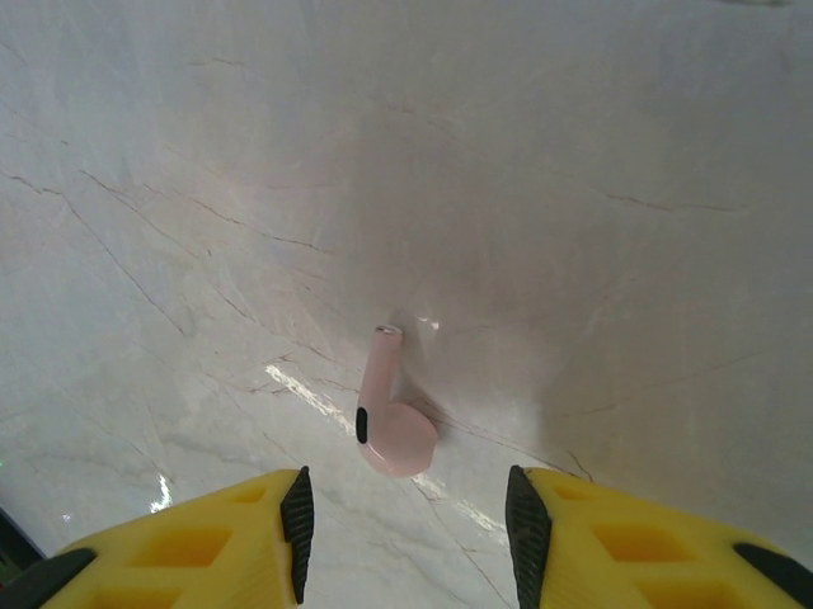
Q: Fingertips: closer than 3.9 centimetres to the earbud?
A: yes
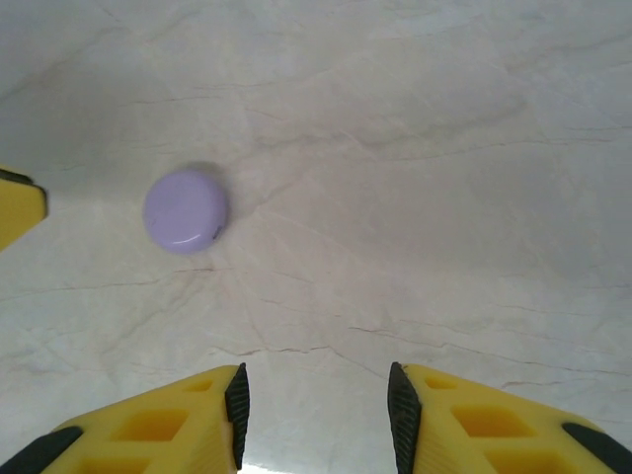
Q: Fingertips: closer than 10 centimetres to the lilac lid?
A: no
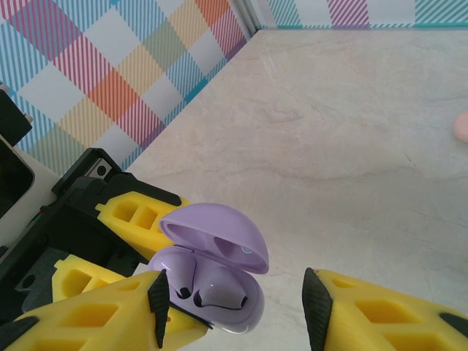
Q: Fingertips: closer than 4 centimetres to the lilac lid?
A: yes
